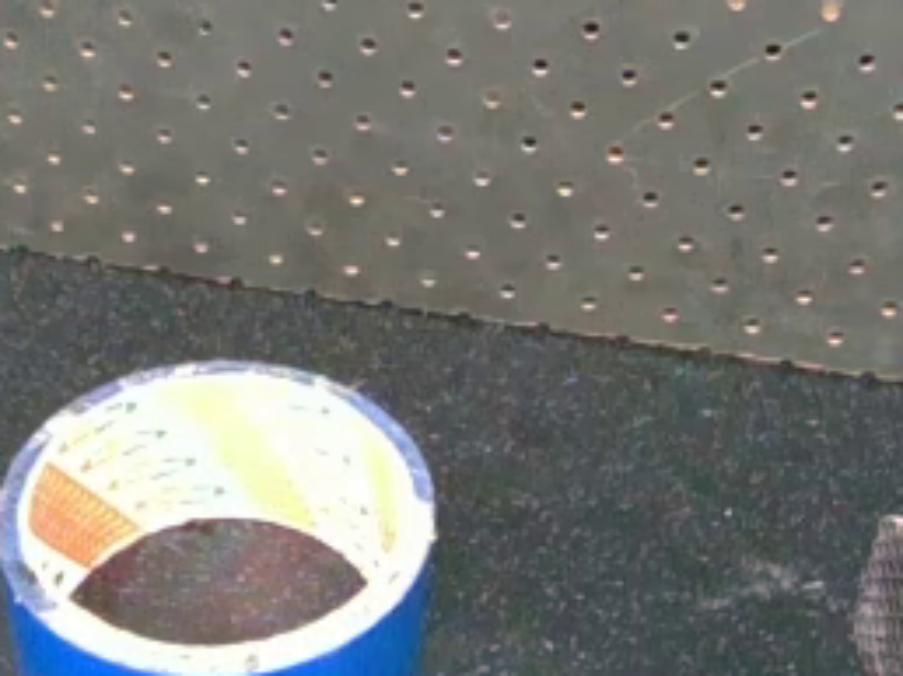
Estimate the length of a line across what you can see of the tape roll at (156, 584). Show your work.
Physical size ~ 8.4 cm
Opposite edges: (8, 584), (428, 584)
Size in pixels = 428 - 8 = 420 px
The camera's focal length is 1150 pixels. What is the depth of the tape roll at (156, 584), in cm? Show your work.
Distance from the camera = focal length * physical size / size in pixels = 1150 * 8.4 / 420 = 23.0 cm
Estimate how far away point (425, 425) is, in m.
0.34
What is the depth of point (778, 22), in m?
0.32
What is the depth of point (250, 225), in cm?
38.1
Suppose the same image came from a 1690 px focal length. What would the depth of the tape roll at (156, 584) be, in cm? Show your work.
Distance from the camera = focal length * physical size / size in pixels = 1690 * 8.4 / 420 = 33.8 cm
